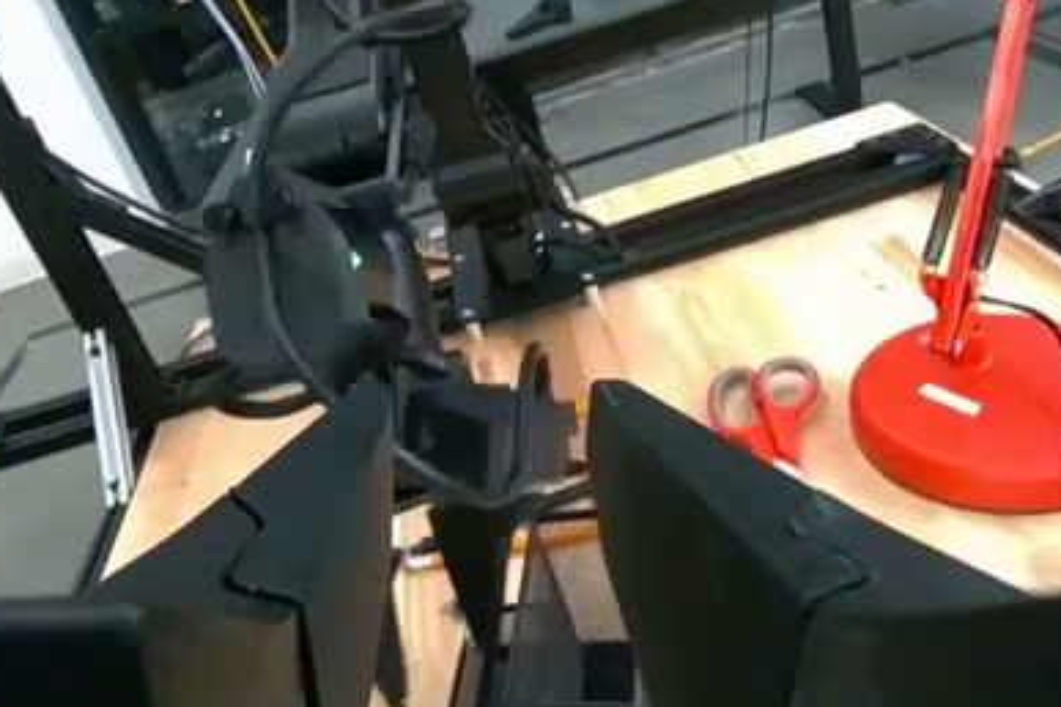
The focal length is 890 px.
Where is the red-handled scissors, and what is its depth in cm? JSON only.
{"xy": [763, 398], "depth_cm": 57.1}
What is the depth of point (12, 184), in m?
0.718
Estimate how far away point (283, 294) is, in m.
0.323
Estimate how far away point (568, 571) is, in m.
0.520
